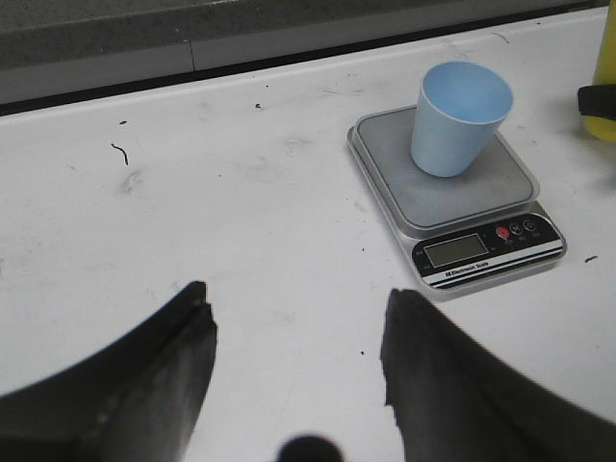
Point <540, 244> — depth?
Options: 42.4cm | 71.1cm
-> 42.4cm
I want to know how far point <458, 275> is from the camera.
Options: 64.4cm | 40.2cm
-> 40.2cm
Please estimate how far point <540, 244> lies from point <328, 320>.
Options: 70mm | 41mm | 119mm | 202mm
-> 202mm
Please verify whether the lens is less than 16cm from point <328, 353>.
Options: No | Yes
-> No
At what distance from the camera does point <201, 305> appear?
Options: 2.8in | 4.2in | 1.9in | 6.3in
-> 4.2in
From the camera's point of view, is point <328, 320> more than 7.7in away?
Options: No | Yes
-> Yes
